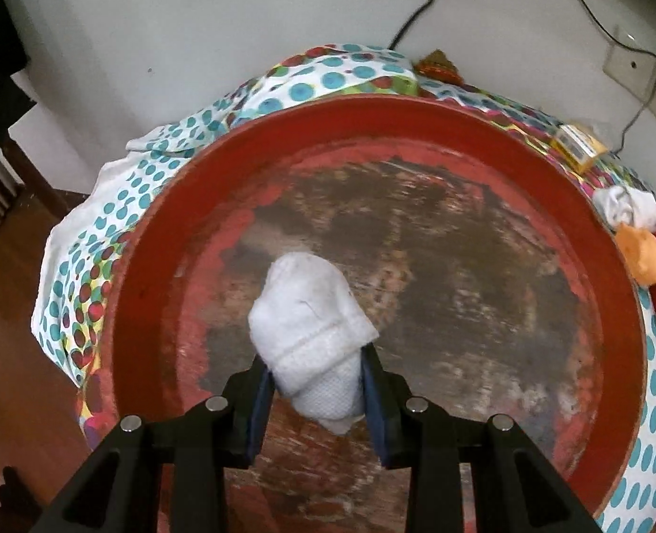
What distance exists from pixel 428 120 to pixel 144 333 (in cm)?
24.3

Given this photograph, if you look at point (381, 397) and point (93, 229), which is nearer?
point (381, 397)

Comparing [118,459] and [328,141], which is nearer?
[118,459]

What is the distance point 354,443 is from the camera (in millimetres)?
117

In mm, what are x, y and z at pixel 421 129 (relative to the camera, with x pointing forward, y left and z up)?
(210, -77, 111)

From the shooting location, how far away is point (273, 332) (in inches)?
3.76

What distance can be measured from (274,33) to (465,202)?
35.4 cm

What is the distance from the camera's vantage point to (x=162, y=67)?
0.383 meters

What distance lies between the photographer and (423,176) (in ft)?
0.658

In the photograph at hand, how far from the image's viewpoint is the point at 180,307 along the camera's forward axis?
0.150 m

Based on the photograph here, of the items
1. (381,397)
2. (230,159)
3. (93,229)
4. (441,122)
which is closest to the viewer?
(381,397)

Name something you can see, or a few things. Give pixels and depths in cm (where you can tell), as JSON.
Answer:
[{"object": "red tray", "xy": [615, 275]}, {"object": "white sock", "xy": [309, 323], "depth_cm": 9.6}]

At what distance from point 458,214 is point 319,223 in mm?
95

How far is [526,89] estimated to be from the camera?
0.266 meters

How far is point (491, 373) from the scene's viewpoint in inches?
5.18

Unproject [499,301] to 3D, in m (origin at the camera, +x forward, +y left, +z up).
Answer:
(0.152, -0.103, -0.020)

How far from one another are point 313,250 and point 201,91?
0.458 metres

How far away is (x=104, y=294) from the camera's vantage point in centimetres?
26.2
